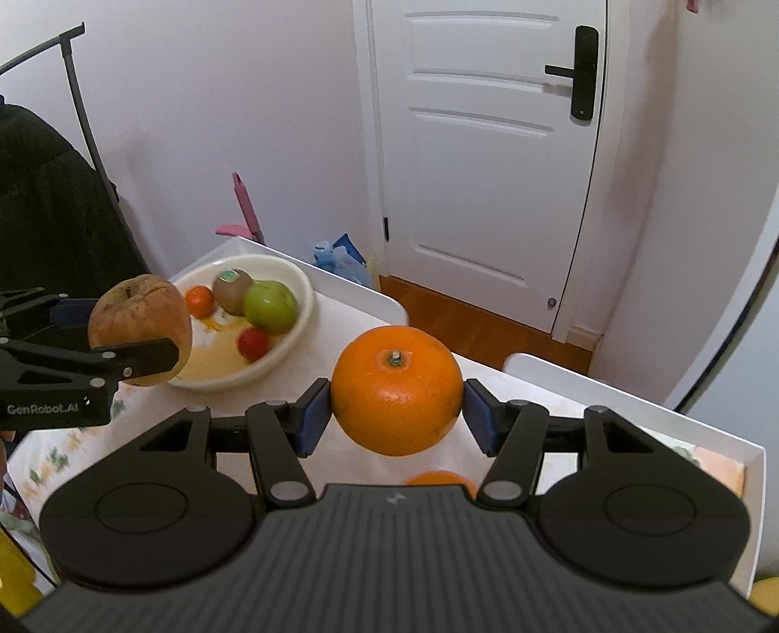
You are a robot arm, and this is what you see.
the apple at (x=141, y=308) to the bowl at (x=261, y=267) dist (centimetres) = 26.3
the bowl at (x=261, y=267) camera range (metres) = 0.420
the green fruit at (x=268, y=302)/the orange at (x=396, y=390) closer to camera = orange
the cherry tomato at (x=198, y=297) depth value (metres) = 0.365
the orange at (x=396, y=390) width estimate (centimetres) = 4.8
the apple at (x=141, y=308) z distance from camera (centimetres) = 16.2
